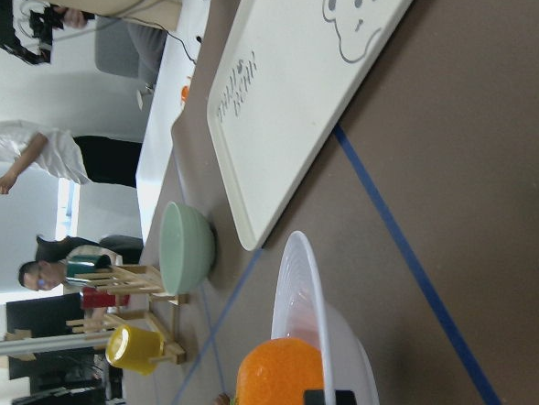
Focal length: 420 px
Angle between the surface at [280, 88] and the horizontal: 0°
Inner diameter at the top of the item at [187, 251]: 5.0 inches
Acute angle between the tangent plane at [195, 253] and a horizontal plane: 69°
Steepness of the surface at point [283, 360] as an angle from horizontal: 71°
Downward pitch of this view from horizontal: 27°
